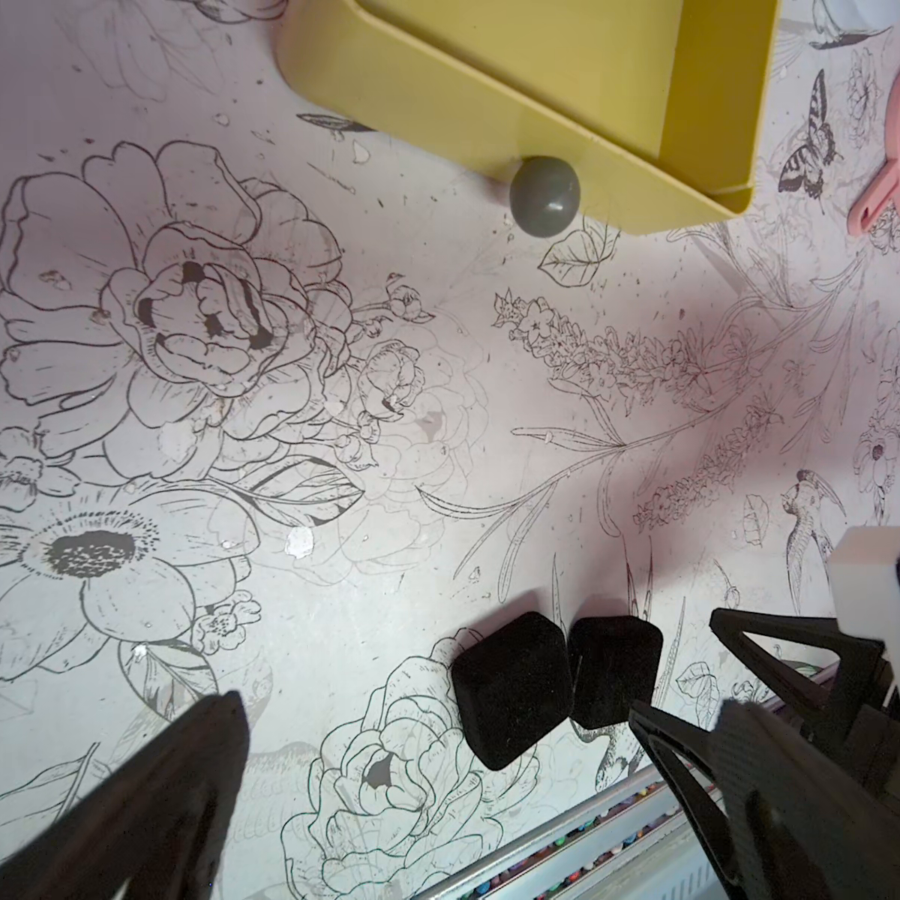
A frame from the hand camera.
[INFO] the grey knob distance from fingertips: 0.17 meters
